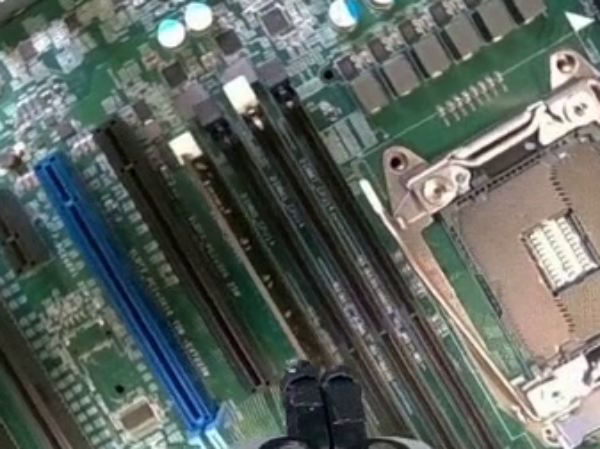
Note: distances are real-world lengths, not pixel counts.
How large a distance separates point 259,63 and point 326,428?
113 mm

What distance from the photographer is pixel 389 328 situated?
208 millimetres

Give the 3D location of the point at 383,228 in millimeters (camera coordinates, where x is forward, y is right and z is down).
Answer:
(209, 25, 1)

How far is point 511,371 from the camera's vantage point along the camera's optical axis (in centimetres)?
21.2

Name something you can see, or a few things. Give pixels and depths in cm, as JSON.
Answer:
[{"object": "CPU socket", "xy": [554, 243], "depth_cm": 20.9}]

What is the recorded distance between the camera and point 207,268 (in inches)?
7.94

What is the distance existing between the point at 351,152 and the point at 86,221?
79 mm

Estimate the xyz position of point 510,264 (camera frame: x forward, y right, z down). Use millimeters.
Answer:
(208, 61, 12)

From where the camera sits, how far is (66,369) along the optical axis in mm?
212

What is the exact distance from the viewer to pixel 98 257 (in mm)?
199

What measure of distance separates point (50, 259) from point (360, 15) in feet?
0.385

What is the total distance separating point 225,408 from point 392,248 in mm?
69

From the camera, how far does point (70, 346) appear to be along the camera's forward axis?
0.694ft

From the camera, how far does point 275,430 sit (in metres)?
0.214

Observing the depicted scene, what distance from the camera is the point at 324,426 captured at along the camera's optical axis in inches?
5.18
